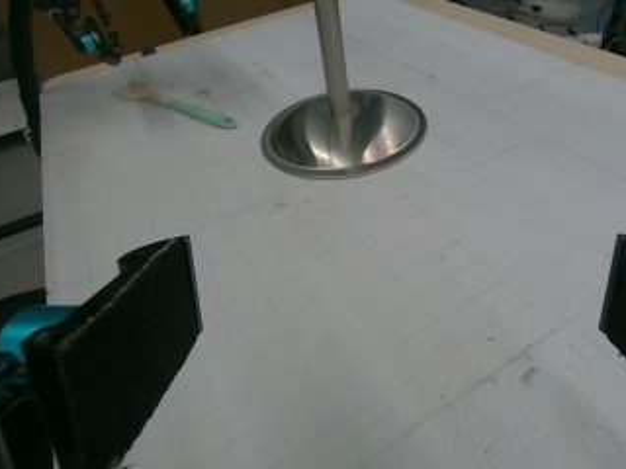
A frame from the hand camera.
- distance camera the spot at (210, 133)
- 413 mm
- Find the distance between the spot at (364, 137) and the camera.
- 354 mm
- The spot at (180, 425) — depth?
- 206 mm
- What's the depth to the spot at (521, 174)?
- 293 mm
